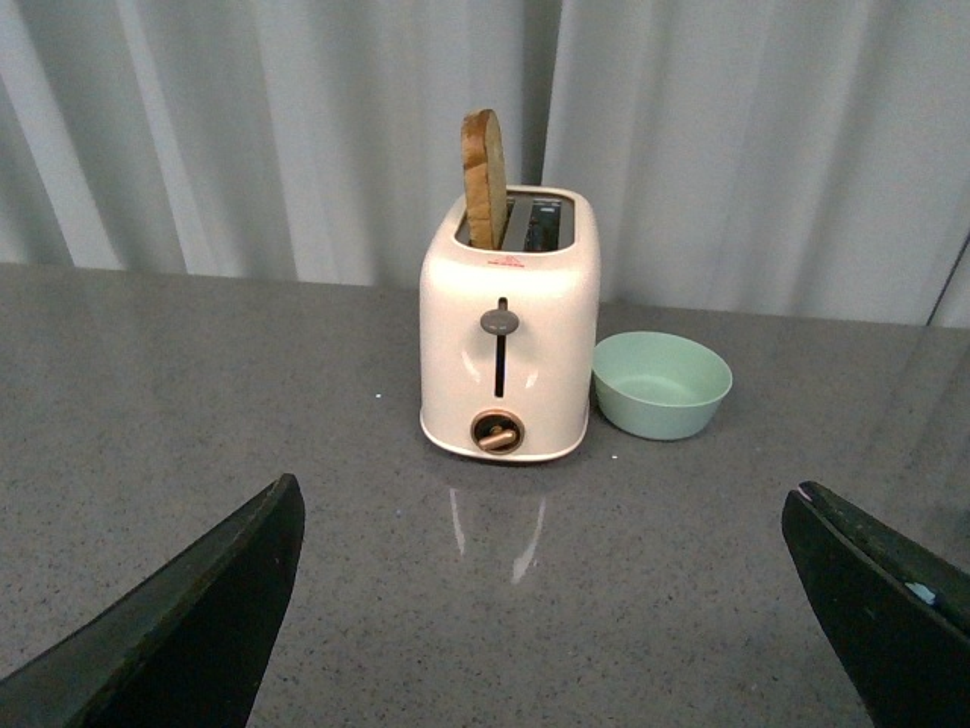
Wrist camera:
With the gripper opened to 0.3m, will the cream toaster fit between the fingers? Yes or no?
Yes.
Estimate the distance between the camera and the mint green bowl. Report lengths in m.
Approx. 0.569m.
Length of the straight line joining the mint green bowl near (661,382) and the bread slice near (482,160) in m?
Approx. 0.278m.
